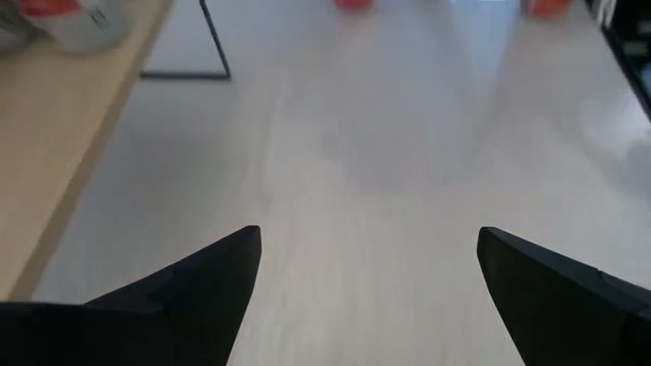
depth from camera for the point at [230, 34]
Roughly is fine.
roughly 48 cm

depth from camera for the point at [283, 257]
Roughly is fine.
roughly 32 cm

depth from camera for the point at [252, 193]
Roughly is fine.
roughly 35 cm

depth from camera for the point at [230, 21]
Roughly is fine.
roughly 50 cm

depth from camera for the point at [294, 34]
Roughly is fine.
roughly 48 cm

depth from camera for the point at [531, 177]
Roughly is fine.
roughly 36 cm

